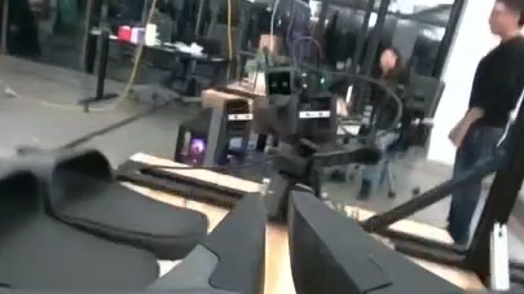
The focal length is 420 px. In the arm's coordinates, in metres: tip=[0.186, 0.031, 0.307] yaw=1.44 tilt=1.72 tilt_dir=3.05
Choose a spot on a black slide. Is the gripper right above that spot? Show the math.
Black slide: pixel (14, 249)
Going straight down, the gripper lands: below the image
Gap right in the image: about -0.155 m
Gap up in the image: about 0.184 m
Image right, in the arm's axes = (cos(yaw), sin(yaw)) = (cos(1.44), sin(1.44)) = (0.130, 0.991)
Image up, in the arm's axes = (-sin(yaw), cos(yaw)) = (-0.991, 0.130)
Move = gap right * image right + gap up * image up = -0.155 * (0.130, 0.991) + 0.184 * (-0.991, 0.130) = (-0.202, -0.130) m
Goal = tip + move = (0.186, 0.031) + (-0.202, -0.130) = (-0.016, -0.099) m
Distance to move = sqrt((-0.202)^2 + (-0.130)^2) = 0.240 m
Lined up (within 0.02 m)? 0.240 >= 0.02, so no
